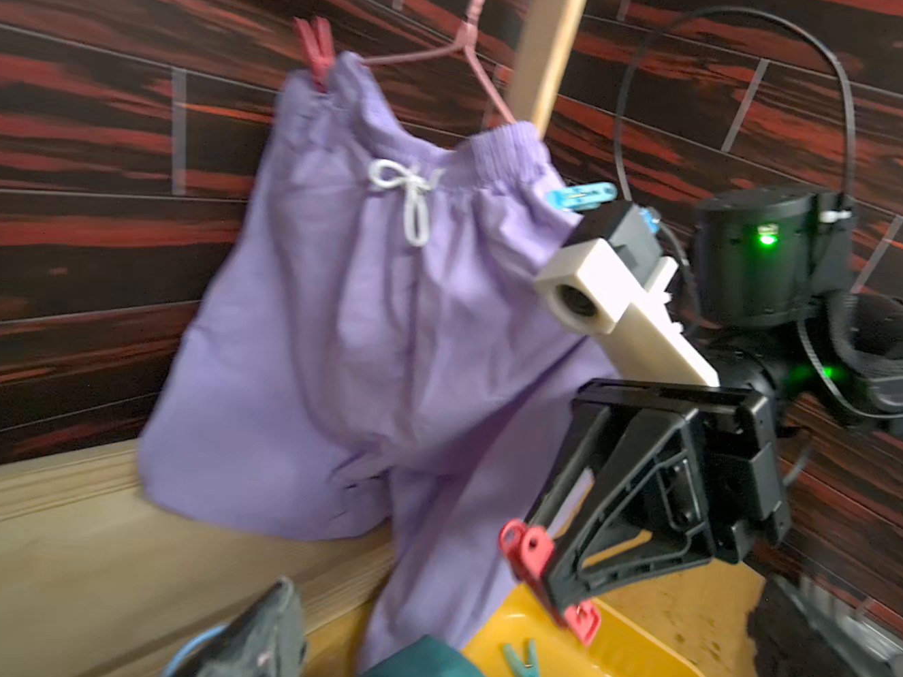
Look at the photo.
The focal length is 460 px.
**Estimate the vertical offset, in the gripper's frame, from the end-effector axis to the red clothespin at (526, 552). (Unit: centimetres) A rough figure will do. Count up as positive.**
-5

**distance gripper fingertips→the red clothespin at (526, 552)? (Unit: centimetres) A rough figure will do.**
7

